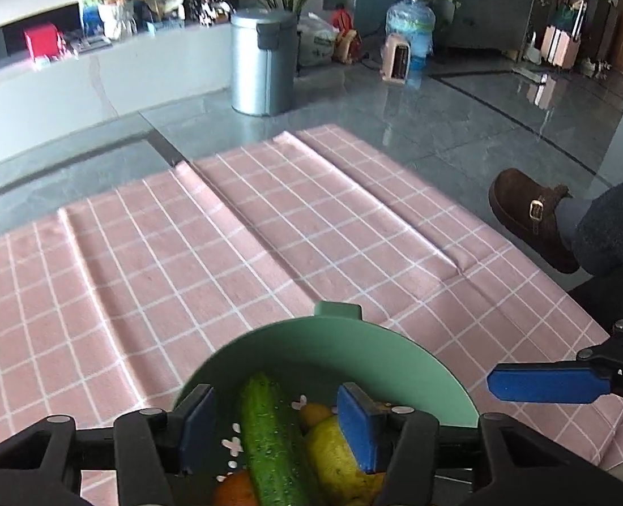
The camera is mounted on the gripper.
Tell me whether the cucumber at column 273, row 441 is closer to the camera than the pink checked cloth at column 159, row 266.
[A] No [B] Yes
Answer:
[B] Yes
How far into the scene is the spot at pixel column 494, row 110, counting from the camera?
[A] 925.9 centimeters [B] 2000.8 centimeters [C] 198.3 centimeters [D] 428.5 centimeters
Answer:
[C] 198.3 centimeters
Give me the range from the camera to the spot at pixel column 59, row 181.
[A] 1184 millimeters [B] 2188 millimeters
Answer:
[A] 1184 millimeters
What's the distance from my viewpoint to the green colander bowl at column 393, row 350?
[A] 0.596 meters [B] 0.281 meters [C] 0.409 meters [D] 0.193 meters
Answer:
[B] 0.281 meters
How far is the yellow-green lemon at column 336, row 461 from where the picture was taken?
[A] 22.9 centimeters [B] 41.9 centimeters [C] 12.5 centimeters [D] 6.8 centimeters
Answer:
[A] 22.9 centimeters
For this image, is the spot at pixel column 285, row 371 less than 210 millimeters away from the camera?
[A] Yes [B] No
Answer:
[B] No
